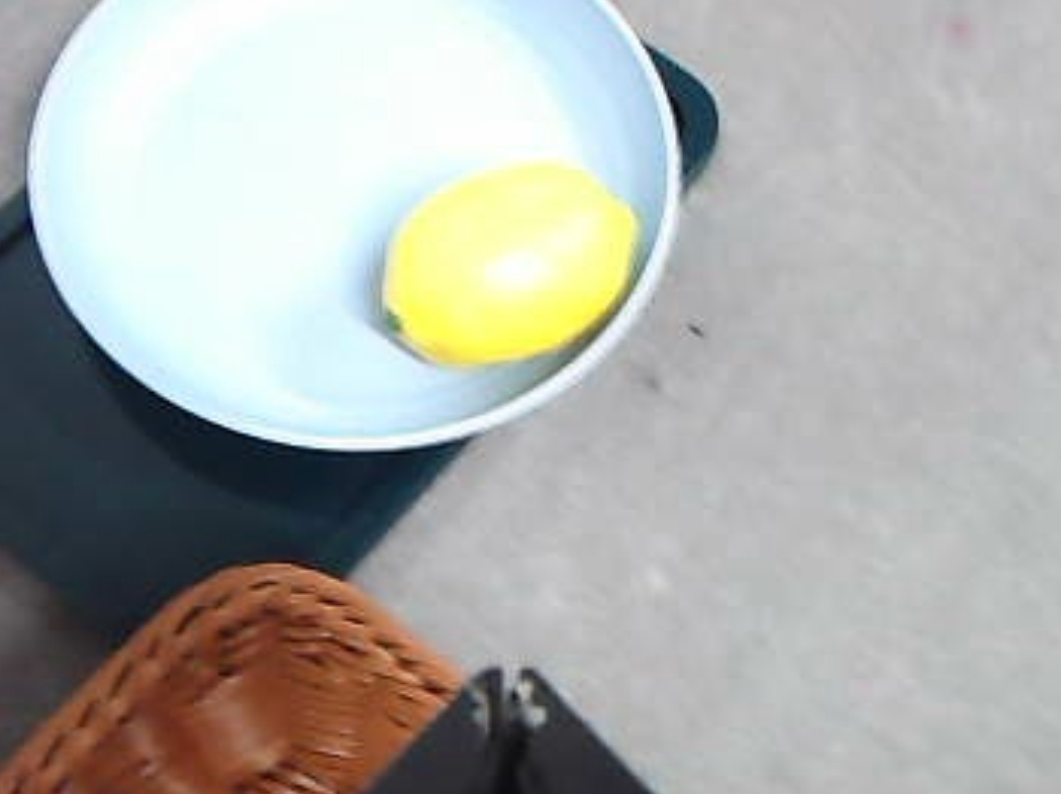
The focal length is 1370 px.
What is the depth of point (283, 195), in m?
0.459
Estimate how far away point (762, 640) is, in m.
0.412
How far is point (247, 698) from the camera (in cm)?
36.3
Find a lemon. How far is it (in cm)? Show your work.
Position in the image: (507, 262)
Edges: (386, 278), (635, 247)
Span in the image = sqrt((635 - 386)^2 + (278 - 247)^2) = 251 px
Actual span: about 7.5 cm
Distance = focal length * actual span / span in the image = 1370 * 7.5 / 251 = 40.9 cm
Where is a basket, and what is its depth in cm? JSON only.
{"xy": [259, 701], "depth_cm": 36.5}
